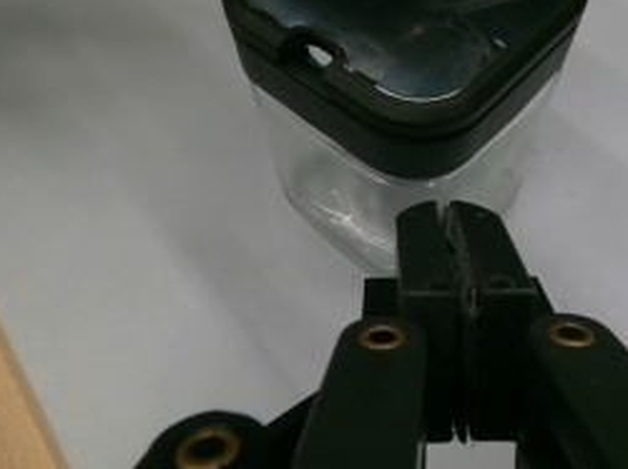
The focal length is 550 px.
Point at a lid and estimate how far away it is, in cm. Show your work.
Location: (405, 6)
Endpoints: (232, 25), (576, 25)
Apparent span = 576 - 232 = 344 px
Physical span ~ 8.2 cm
Distance from the camera = focal length * physical span / apparent span = 550 * 8.2 / 344 = 13.1 cm
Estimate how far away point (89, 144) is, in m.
0.21
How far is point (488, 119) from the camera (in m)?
0.12
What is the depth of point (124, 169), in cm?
20.9
